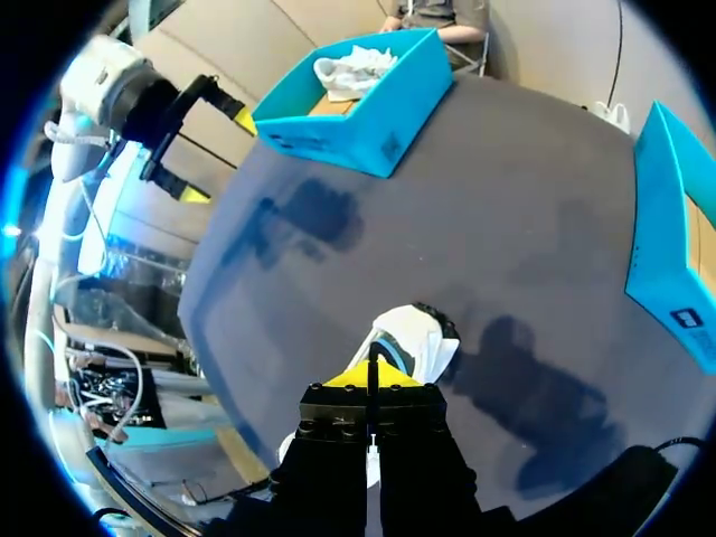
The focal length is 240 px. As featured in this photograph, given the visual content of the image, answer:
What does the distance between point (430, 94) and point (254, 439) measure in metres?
0.784

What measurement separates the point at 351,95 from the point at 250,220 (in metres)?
0.392

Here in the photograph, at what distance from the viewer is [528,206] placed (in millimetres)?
264

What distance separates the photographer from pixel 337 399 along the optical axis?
0.074 m

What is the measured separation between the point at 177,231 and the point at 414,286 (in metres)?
2.054

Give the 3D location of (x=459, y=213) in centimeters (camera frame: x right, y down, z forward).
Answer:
(11.9, -8.7, 30.6)

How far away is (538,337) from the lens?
0.230 m

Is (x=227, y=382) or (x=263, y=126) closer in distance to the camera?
(x=263, y=126)

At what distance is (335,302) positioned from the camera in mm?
359

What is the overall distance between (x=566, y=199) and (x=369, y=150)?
296 mm

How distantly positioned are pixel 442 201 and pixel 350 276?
17.7 centimetres

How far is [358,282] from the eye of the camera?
349 millimetres

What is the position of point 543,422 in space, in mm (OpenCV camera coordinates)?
(215, 187, 197)

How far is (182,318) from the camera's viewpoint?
62.4cm

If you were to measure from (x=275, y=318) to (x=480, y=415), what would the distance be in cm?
37.3

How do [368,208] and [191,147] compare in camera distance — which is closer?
[368,208]

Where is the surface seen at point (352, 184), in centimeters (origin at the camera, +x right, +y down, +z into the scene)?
(-3.7, -16.2, 39.7)

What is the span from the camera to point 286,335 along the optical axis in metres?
0.388

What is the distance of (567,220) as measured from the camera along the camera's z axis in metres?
0.235

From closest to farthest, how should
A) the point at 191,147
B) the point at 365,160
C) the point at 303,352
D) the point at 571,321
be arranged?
the point at 571,321 → the point at 365,160 → the point at 303,352 → the point at 191,147

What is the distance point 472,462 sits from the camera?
0.220 metres

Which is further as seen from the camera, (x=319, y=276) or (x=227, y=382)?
(x=227, y=382)

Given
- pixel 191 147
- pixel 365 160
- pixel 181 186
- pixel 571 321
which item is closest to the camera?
pixel 181 186
